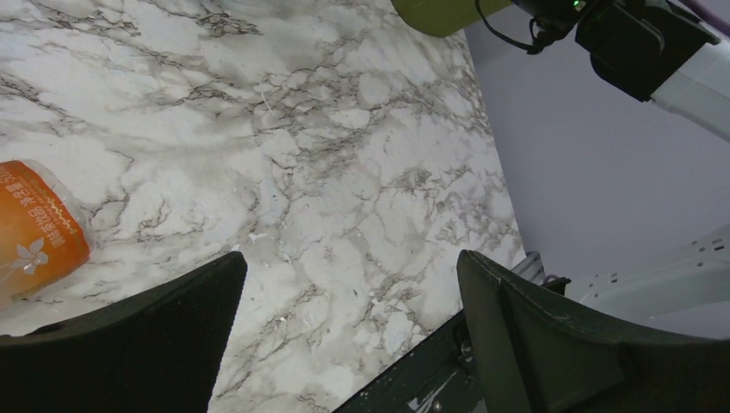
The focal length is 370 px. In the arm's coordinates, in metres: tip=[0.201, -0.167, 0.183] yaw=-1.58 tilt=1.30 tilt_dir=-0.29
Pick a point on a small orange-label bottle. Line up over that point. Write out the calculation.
Small orange-label bottle: pixel (46, 241)
Spot straight below the gripper: (176, 290)
Gap right in the picture ≈ -0.083 m
Gap up in the picture ≈ 0.012 m
Picture right, in the arm's axes = (cos(yaw), sin(yaw)) = (cos(-1.58), sin(-1.58)) = (-0.009, -1.000)
Picture up, in the arm's axes = (-sin(yaw), cos(yaw)) = (1.000, -0.009)
Move = gap right × picture right + gap up × picture up = -0.083 × (-0.009, -1.000) + 0.012 × (1.000, -0.009) = (0.013, 0.083) m
New position = tip + move = (0.201, -0.167) + (0.013, 0.083) = (0.214, -0.084) m
Length of the move = √(0.013² + 0.083²) = 0.084 m
Already lined up (within 0.02 m)? 0.084 ≥ 0.02, so no
